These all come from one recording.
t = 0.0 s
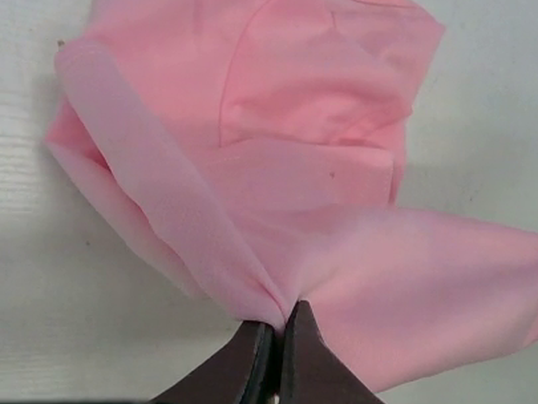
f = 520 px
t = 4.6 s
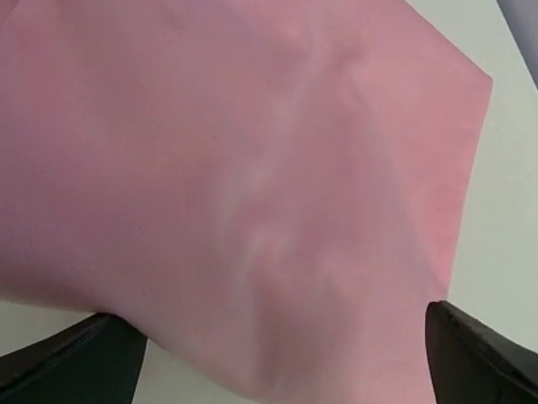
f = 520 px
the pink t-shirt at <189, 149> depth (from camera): 21 centimetres.
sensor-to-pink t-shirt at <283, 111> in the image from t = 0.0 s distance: 34 centimetres.
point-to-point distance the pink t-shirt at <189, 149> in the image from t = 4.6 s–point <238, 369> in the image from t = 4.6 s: 9 centimetres.
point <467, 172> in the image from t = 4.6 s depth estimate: 30 centimetres.
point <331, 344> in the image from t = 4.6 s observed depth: 23 centimetres.
